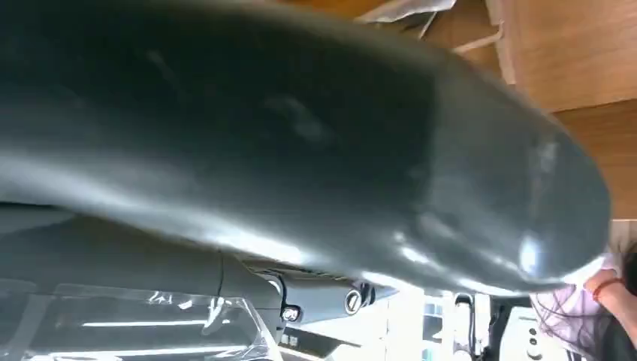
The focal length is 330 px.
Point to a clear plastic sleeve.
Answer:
(409, 8)

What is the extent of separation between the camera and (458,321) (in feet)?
5.228

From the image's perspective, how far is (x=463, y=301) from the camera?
1.586 meters

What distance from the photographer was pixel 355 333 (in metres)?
4.916
